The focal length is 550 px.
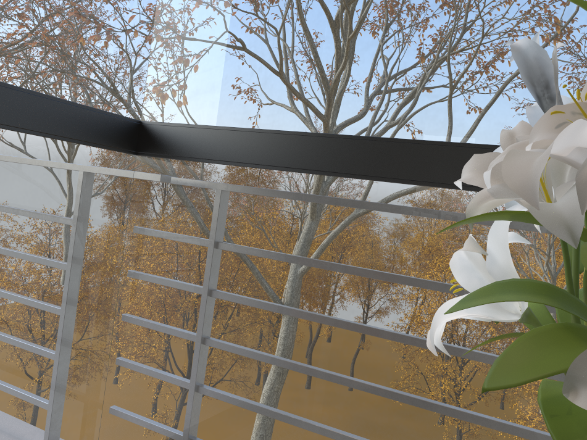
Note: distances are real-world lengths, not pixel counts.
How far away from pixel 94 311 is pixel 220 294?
47525 mm

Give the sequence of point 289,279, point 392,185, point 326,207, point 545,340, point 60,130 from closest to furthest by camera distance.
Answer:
point 545,340, point 60,130, point 392,185, point 289,279, point 326,207

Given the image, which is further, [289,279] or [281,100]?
[289,279]

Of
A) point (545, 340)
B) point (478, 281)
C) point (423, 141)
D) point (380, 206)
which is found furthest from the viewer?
point (380, 206)

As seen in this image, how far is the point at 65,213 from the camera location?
98.6ft

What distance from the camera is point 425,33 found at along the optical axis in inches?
133

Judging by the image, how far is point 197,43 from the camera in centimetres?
399

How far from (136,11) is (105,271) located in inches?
2144

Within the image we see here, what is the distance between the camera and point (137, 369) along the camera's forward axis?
599cm

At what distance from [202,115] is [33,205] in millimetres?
1296

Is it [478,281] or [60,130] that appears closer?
[478,281]

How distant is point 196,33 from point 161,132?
277 cm

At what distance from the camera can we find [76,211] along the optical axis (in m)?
5.98

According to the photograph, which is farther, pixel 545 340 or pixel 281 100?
pixel 281 100

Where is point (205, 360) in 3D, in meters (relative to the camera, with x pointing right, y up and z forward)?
(-0.95, -1.51, 5.96)

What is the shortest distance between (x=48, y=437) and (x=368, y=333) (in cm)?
344

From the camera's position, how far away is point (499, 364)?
45 centimetres

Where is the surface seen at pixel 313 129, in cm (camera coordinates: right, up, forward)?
(58, 257, 1547)

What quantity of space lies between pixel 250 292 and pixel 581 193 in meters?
38.0

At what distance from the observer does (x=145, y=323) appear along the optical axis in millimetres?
6211

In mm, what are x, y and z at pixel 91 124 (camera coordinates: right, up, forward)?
(-493, 231, 1332)

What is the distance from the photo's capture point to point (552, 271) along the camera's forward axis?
30827mm

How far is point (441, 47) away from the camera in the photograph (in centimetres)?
1351
